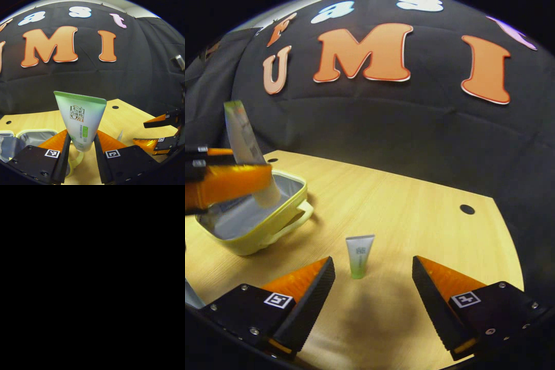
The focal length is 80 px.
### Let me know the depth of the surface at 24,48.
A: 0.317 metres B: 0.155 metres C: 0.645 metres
A

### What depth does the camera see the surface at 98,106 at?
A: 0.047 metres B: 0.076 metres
B

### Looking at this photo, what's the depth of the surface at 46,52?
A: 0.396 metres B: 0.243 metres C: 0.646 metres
A

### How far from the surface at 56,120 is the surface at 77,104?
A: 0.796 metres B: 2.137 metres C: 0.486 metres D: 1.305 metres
C

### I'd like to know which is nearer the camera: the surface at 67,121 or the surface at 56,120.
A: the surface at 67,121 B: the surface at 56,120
A

